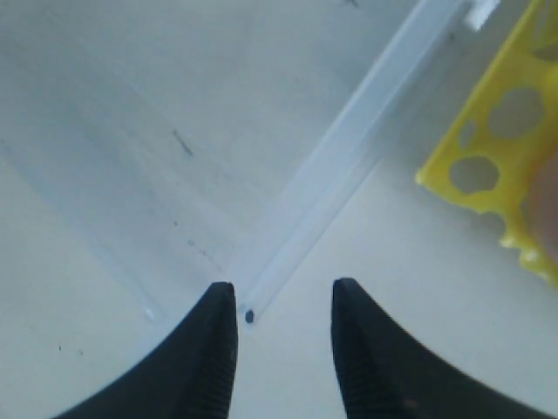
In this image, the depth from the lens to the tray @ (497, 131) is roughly 14.9 centimetres.
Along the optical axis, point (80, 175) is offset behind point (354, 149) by 5.0 centimetres.
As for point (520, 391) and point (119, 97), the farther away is point (119, 97).
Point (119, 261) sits 23.9 centimetres from the camera.
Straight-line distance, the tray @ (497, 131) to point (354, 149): 6.2 centimetres.
